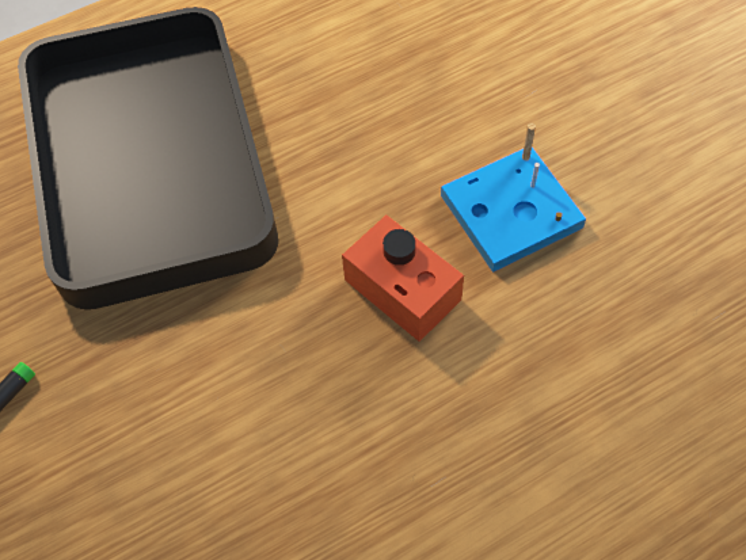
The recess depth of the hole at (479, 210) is 0.8cm.
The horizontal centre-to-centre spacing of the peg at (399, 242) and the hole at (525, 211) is 13.4cm.
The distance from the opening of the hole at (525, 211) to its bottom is 0.5cm.
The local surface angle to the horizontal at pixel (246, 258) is 90 degrees.
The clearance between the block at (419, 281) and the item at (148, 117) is 7.2cm.
